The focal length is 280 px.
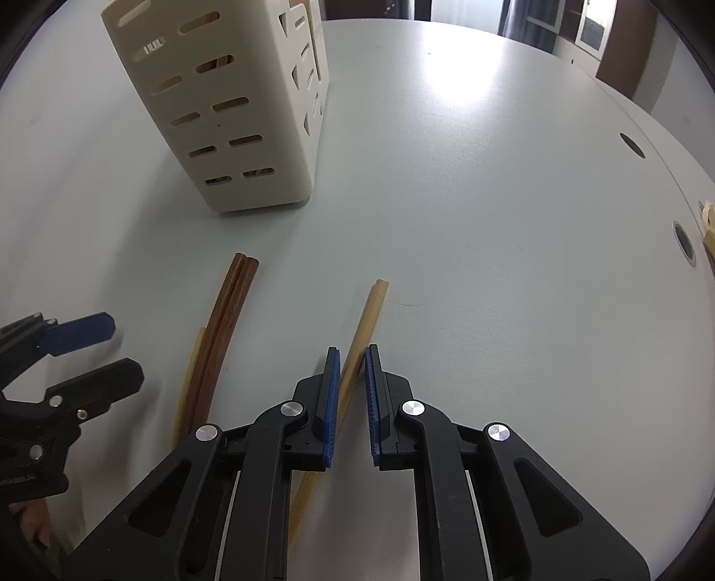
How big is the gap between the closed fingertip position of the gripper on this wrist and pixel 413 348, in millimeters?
27

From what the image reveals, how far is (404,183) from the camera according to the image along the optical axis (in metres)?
0.160

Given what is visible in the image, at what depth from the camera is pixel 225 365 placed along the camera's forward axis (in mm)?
125

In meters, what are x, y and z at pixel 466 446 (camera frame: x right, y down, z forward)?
(0.031, 0.044, 0.066)

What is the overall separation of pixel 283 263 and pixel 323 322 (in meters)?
0.040

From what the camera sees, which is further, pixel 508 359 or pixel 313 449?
pixel 508 359

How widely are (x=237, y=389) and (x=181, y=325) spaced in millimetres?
52

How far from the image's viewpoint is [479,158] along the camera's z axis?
0.168 meters

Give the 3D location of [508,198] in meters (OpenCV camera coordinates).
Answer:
(0.101, -0.064, 0.157)

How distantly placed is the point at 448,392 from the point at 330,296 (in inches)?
2.91

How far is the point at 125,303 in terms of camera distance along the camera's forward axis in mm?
139

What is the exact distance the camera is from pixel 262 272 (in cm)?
14.2

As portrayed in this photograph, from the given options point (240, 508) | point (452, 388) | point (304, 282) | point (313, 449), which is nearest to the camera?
point (240, 508)

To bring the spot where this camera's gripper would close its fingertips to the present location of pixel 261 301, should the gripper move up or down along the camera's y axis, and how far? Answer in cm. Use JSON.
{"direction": "up", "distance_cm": 3.2}

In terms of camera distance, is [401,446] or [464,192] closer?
[401,446]

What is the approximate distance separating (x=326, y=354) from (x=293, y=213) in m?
0.084

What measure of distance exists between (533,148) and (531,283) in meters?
0.135

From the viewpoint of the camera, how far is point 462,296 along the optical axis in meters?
0.135

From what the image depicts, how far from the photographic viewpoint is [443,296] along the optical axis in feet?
0.443

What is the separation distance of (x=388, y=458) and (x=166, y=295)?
15.4 cm

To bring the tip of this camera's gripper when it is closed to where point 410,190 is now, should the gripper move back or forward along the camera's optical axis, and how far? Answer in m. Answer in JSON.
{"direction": "forward", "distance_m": 0.028}

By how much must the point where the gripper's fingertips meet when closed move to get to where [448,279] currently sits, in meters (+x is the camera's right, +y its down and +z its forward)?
(0.046, -0.044, 0.009)

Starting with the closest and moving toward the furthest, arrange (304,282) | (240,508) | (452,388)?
(240,508)
(452,388)
(304,282)

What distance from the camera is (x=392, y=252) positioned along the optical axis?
5.67 inches

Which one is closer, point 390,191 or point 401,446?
point 401,446

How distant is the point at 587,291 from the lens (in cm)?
13.3

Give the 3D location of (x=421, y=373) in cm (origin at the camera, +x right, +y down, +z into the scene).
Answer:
(2.9, 3.8, 12.3)
